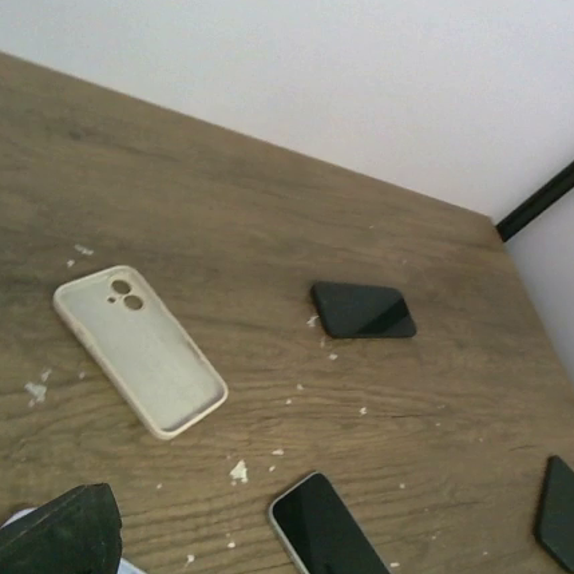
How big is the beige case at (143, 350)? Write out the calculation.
Actual span ≈ 15.3 cm
Edges: (86, 277), (197, 419)
Span in the image = √((197 - 86)² + (419 - 277)²) = 180 px
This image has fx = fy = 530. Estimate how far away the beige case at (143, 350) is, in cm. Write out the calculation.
Distance from the camera = focal length · actual span / span in the image = 530 · 15.3 / 180 = 45.0 cm
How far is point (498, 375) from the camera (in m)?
0.742
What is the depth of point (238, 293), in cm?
53.6
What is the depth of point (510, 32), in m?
0.657
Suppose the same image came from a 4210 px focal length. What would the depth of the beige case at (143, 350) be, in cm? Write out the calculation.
Distance from the camera = focal length · actual span / span in the image = 4210 · 15.3 / 180 = 357.9 cm
